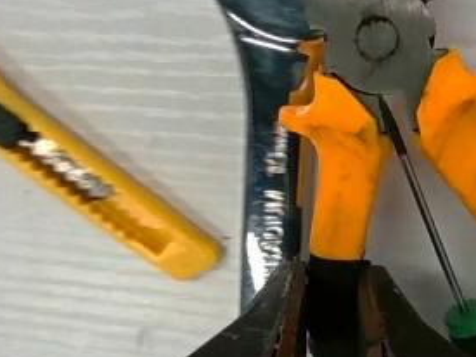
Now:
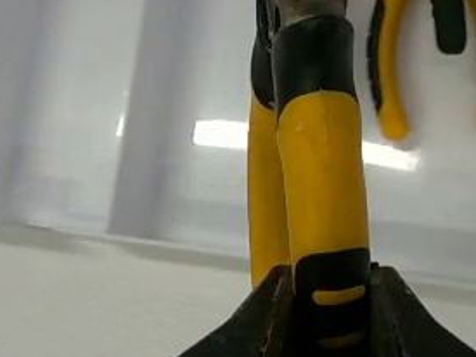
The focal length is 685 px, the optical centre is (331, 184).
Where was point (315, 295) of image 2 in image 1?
moved
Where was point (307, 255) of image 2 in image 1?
moved
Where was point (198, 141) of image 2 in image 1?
out of view
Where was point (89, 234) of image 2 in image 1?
out of view
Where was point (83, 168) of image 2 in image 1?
out of view
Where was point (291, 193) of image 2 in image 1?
moved
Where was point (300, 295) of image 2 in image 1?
on the gripper
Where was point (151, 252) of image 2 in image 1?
out of view
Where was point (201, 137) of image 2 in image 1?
out of view
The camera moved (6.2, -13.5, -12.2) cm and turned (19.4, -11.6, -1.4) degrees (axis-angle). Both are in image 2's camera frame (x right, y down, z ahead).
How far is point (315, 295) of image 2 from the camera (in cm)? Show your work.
Match in image 1: it moved, so can't triangulate
Depth by eye ≈ 11.8 cm
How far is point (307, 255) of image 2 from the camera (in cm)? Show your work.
Match in image 1: it moved, so can't triangulate
Depth by eye ≈ 11.8 cm
